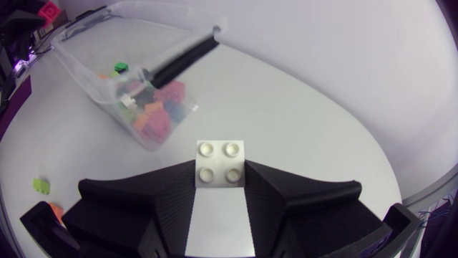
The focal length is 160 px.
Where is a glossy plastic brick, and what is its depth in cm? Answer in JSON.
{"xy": [220, 154], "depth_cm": 9.6}
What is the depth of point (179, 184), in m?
0.06
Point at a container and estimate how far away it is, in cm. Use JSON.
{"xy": [117, 47], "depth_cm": 42.3}
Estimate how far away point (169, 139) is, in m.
0.27
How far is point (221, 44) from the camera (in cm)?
50.4
